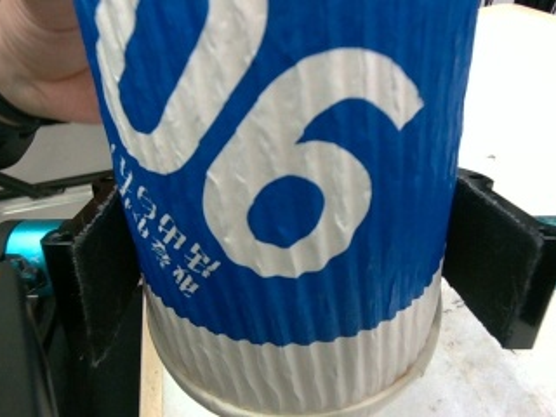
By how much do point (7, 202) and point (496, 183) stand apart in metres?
1.689

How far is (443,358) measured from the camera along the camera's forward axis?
18.6 cm

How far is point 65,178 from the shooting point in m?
1.523

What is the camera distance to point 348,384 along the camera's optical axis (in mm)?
78

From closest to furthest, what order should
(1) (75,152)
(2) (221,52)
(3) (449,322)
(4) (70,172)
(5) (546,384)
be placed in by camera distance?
1. (2) (221,52)
2. (5) (546,384)
3. (3) (449,322)
4. (4) (70,172)
5. (1) (75,152)

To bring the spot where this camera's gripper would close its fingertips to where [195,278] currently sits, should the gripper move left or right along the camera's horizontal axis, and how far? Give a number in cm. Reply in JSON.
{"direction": "left", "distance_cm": 1.8}

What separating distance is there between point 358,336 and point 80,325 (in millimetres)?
55

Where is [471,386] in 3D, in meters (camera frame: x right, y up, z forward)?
(0.088, -0.081, 0.175)

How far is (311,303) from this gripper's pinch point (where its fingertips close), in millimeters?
46

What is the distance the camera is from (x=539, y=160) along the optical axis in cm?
29.3

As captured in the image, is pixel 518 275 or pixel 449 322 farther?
pixel 449 322

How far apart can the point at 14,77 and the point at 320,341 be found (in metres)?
0.201

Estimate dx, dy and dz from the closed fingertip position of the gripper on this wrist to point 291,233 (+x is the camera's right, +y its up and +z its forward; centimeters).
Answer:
(0.0, 0.2, -5.0)

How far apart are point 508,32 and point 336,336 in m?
0.573

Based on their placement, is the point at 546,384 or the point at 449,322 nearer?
the point at 546,384

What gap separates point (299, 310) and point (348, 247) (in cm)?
1.5

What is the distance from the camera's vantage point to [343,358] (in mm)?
75

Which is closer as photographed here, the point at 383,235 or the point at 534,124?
the point at 383,235

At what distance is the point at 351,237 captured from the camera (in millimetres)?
64

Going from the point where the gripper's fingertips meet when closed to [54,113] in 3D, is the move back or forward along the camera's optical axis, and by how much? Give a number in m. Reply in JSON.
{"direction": "forward", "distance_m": 0.080}

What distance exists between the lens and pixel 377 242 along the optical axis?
0.066 metres

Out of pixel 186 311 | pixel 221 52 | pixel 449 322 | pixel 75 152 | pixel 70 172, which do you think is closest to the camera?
pixel 221 52

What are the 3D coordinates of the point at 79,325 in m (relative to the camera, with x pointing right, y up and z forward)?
(-0.040, -0.024, 0.073)

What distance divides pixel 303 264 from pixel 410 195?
22 mm

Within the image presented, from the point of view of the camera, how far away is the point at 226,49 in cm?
5.0

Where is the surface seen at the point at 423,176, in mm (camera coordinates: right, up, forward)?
(25, 5, 65)

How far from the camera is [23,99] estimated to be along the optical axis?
7.57 inches
